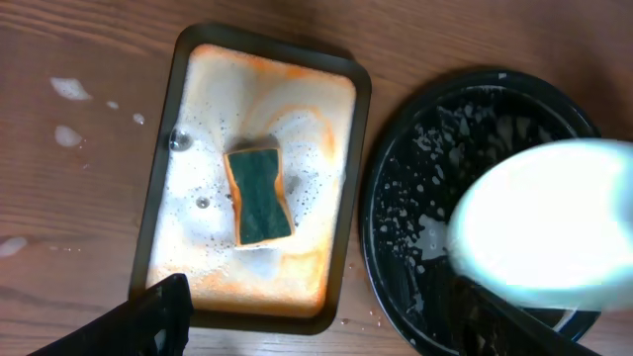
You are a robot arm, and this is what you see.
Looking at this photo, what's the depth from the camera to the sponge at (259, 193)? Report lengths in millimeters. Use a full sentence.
From where the picture was taken, the sponge at (259, 193) is about 303 mm away.

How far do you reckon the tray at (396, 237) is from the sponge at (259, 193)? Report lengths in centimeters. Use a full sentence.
As the crow flies, the tray at (396, 237) to the sponge at (259, 193) is 16.4 cm.

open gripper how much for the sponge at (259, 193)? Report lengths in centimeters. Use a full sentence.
The span of the sponge at (259, 193) from edge to edge is 5.0 cm.

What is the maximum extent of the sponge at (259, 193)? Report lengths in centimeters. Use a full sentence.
Physically, the sponge at (259, 193) is about 10.2 cm in length.

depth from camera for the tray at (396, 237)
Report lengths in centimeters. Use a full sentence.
The camera sees the tray at (396, 237) at a depth of 36.3 cm.

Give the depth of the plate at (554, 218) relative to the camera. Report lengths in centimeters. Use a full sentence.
The plate at (554, 218) is at a depth of 32.9 cm.

